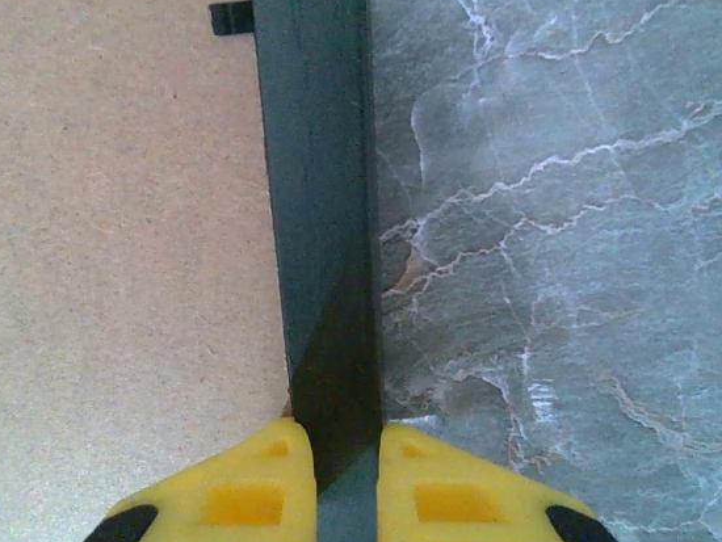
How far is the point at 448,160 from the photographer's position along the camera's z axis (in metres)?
0.09

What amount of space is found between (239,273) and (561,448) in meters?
0.07

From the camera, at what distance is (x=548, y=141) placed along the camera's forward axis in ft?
0.27

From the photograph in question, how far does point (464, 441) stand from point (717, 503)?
53 millimetres

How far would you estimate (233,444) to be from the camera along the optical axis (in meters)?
0.11

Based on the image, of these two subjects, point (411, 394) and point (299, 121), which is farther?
point (411, 394)

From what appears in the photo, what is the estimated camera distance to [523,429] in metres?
0.10

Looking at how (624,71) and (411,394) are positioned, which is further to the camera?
(411,394)

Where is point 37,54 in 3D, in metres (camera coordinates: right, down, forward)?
(-0.055, -0.037, 0.084)

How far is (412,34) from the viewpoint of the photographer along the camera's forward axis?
7.9 centimetres

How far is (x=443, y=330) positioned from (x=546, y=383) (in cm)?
2.3

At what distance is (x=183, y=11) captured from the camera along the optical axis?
0.08 m

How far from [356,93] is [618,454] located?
86mm

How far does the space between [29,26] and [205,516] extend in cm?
8.2

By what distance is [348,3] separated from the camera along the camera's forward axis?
0.07 meters

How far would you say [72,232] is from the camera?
0.10 metres

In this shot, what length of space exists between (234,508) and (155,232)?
5.0 centimetres

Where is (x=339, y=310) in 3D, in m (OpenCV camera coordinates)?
(-0.003, 0.006, 0.082)

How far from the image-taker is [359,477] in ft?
0.30

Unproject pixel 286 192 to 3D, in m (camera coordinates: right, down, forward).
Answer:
(-0.011, -0.012, 0.077)

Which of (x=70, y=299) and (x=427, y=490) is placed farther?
(x=70, y=299)
